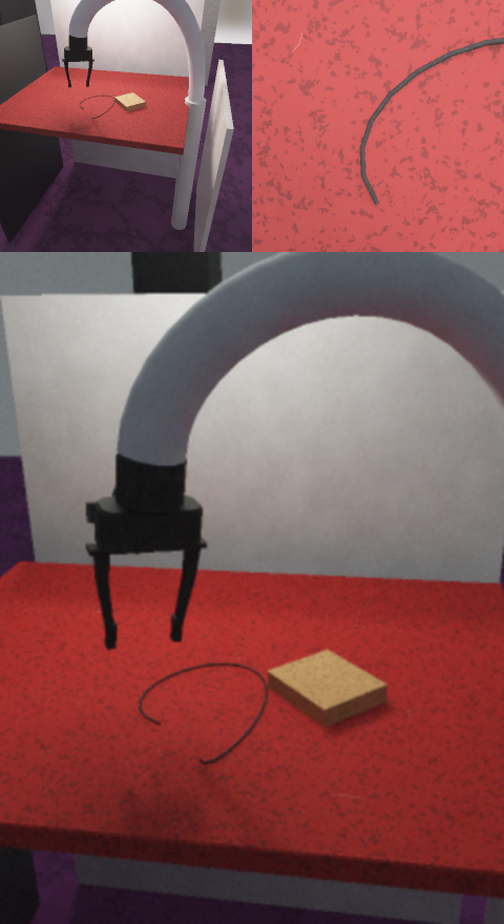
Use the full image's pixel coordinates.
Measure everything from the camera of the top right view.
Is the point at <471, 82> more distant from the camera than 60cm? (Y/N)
N
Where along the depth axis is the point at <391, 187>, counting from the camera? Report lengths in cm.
22.6cm, roughly.
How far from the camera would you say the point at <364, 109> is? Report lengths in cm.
The point at <364, 109> sits about 22.2cm away.
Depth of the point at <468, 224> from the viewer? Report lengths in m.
Roughly 0.231m.
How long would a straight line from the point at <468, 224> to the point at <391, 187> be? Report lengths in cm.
Looks like 6.1cm.
